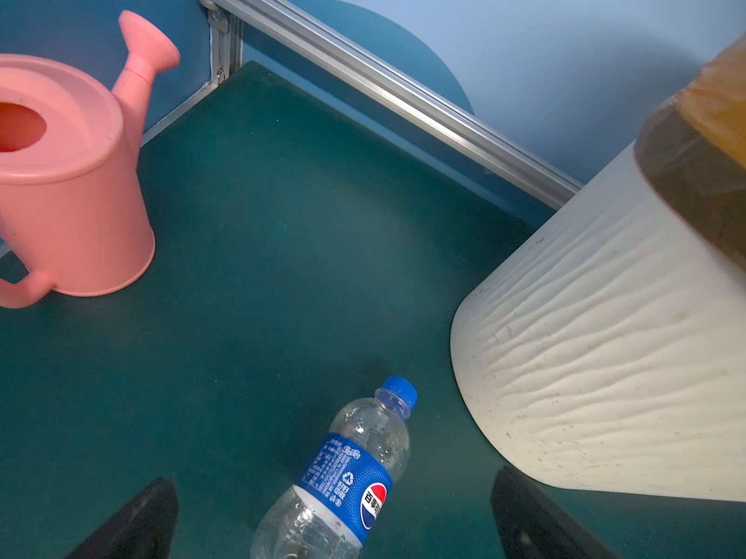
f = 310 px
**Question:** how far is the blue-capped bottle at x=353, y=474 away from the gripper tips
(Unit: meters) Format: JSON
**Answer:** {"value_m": 0.119}

